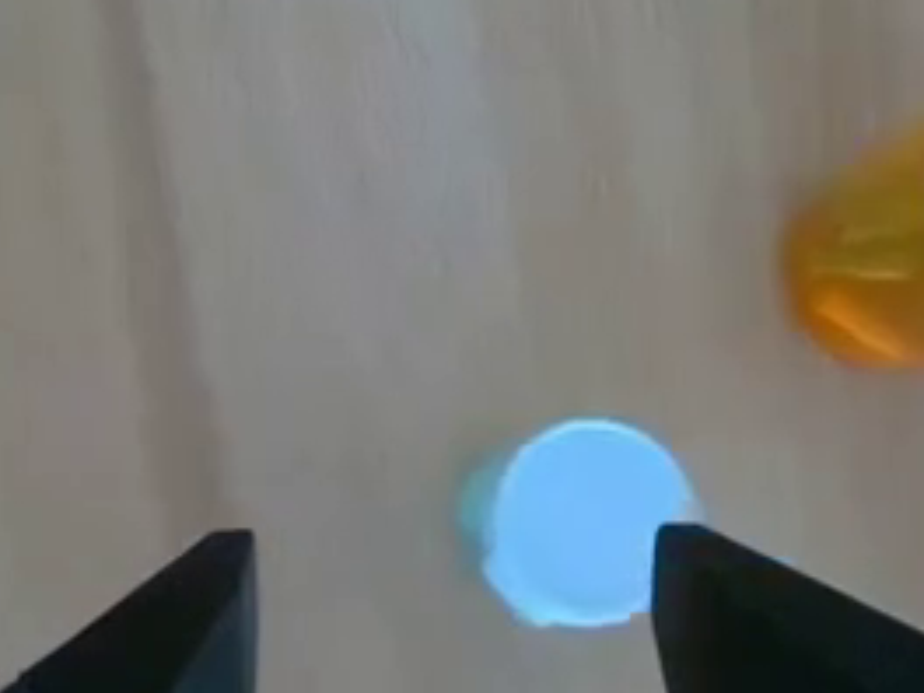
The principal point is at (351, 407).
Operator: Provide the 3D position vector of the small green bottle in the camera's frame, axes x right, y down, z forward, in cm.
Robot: (2.8, 1.6, 14.1)
